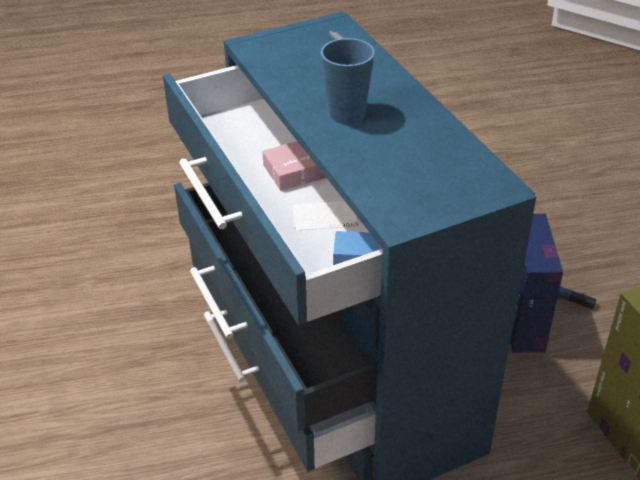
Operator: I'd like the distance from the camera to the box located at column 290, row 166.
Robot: about 1.32m
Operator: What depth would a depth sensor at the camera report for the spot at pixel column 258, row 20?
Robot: about 2.57m
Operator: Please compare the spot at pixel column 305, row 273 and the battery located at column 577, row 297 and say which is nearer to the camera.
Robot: the spot at pixel column 305, row 273
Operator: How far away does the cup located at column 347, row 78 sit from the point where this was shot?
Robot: about 1.21m
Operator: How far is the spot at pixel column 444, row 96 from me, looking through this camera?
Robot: about 2.28m
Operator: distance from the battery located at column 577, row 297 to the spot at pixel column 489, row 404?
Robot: about 0.42m
